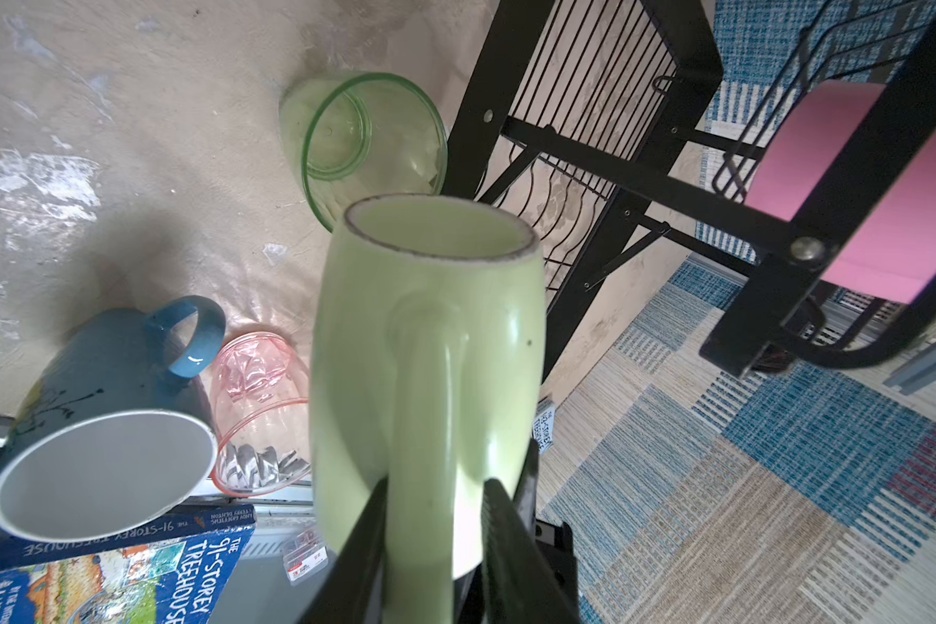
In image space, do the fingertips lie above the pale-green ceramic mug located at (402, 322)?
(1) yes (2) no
(2)
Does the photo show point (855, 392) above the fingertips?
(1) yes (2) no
(1)
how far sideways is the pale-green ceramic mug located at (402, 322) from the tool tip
left by 0.9 centimeters
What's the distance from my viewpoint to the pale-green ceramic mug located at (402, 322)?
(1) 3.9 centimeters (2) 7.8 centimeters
(2)
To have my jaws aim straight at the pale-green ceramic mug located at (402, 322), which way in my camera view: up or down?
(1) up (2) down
(1)
